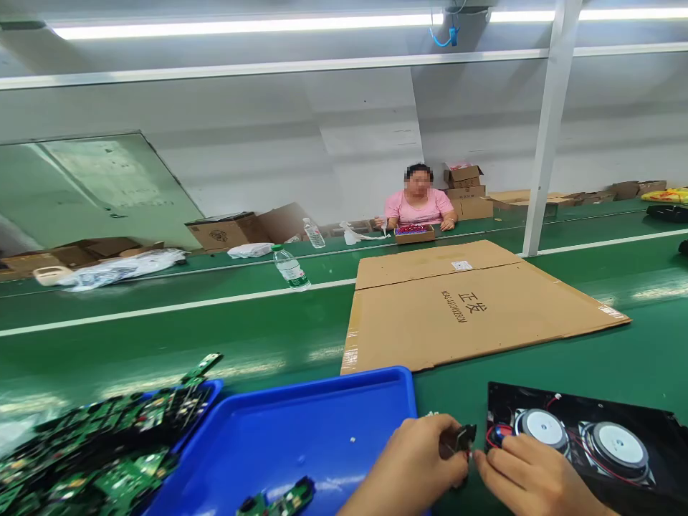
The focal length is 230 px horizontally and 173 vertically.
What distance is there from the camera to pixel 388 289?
0.727 meters

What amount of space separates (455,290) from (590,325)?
33.2 cm

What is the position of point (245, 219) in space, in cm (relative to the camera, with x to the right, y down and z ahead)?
(-122.2, -68.5, 366.9)

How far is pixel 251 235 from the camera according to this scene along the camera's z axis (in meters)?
3.889

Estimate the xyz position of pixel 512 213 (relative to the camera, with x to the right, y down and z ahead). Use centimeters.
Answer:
(101.4, -37.7, 114.6)

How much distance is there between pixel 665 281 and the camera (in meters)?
0.387

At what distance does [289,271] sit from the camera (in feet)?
4.938

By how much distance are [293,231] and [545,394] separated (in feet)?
11.718

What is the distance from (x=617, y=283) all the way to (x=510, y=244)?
42.8 centimetres

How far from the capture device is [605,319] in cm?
33.3

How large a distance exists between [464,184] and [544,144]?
8.026ft

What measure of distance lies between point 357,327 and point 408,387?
0.791 feet

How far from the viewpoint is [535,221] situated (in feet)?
2.047

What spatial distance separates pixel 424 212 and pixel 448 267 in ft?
2.849

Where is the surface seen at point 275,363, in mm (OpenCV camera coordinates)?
(-146, 326, 613)

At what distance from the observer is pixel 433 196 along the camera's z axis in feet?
4.823

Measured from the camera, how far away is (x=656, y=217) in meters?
0.740

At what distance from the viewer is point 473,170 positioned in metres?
2.480
